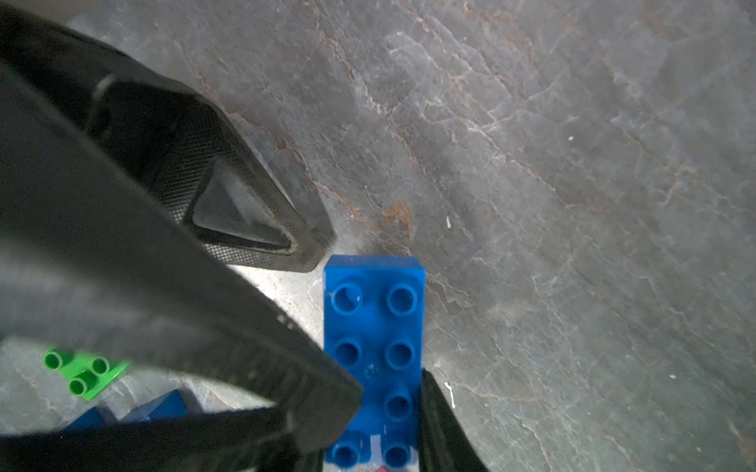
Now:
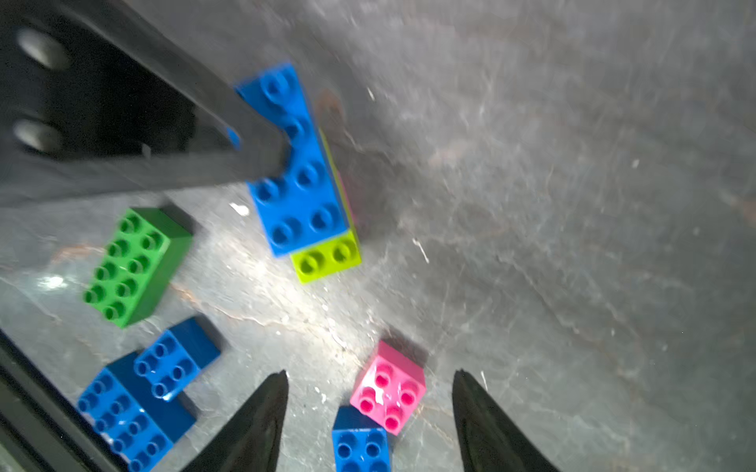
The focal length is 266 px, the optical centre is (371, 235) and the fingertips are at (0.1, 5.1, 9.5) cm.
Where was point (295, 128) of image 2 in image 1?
[407, 349]
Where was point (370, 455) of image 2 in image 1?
out of view
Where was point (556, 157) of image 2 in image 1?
[606, 347]
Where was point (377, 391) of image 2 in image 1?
out of view
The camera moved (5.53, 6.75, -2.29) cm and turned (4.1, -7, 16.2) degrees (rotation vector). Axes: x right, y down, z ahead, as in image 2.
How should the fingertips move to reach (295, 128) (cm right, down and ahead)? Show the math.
In image 1: (407, 349)
Lens distortion: small
With the camera's turn undone = (407, 349) rotated by (-4.1, 7, -16.2) degrees = (478, 356)
Parallax in y = 356 − 128 = 228 px
Pixels from centre = 356 − 235 = 121 px
Depth = (focal length × move down − pixels from centre × move ahead) / parallax = (266 × 6.75 − 121 × (-2.29)) / 228 = (1795.5 − (-277.09)) / 228 = 2072.59 / 228 = 9.1 cm
Right of the camera ≈ -2.6 cm
Down from the camera ≈ -3.4 cm
From the fingertips = (right, down, depth) − fingertips = (-2.6, -3.4, 9.1) − (0.1, 5.1, 9.5) = (-2.7, -8.5, -0.4) cm
If I closed now, would that point be between the fingertips? no
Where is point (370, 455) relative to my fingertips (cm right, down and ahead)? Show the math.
In image 1: out of view, so can't triangulate
Depth ≈ 14.7 cm
Right of the camera ≈ -0.1 cm
Down from the camera ≈ 11.4 cm
From the fingertips = (right, down, depth) − fingertips = (-0.1, 11.4, 14.7) − (0.1, 5.1, 9.5) = (-0.2, 6.3, 5.2) cm
If I closed now, would that point be between the fingertips? no
